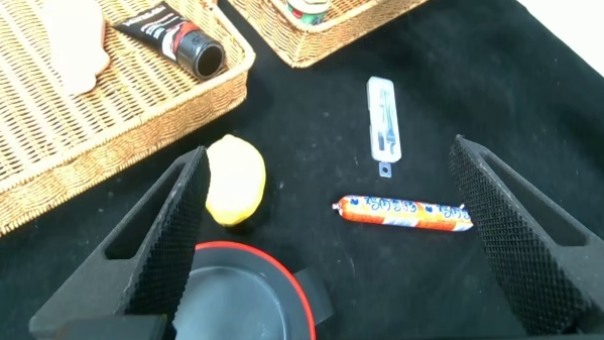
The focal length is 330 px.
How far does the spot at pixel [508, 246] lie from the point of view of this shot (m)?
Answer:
Roughly 0.093 m.
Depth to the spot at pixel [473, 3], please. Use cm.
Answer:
The depth is 60.9 cm.
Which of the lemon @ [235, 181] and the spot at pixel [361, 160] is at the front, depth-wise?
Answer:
The lemon @ [235, 181] is nearer the lens.
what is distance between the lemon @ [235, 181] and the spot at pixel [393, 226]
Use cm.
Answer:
About 19.2 cm, straight-line.
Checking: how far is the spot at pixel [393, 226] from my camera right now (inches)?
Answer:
Roughly 14.8 in from the viewpoint.
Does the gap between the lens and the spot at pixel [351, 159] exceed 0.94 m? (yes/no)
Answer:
no
